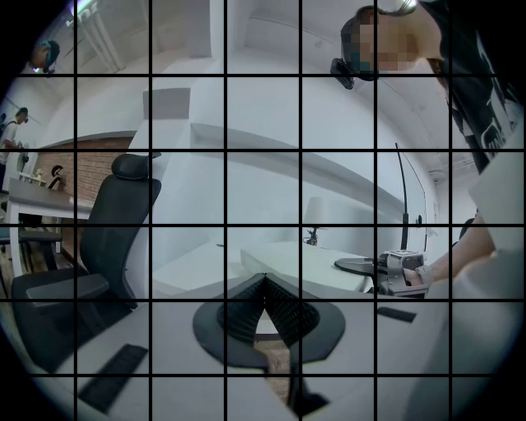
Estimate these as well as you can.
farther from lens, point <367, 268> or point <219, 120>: point <219, 120>
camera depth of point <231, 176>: 839 mm
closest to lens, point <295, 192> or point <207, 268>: point <207, 268>
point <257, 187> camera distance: 866 mm
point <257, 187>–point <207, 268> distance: 639 mm
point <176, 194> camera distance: 725 mm
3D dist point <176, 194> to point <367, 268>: 972 mm
